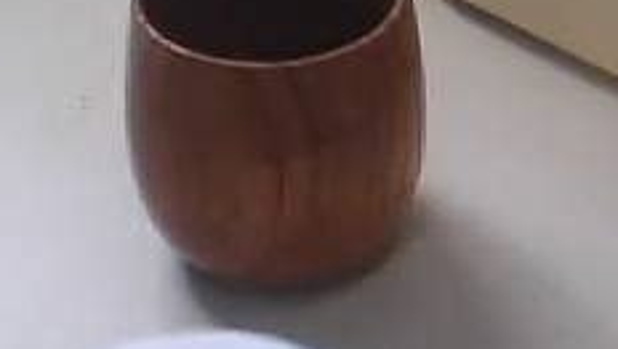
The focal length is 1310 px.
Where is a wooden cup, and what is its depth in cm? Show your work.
Location: (265, 201)
Endpoints: (129, 99), (422, 99)
Apparent span = 422 − 129 = 293 px
Actual span ≈ 6.9 cm
Distance from the camera = focal length × actual span / apparent span = 1310 × 6.9 / 293 = 30.8 cm
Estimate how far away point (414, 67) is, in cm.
31.0
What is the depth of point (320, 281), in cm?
33.8
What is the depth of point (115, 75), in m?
0.41
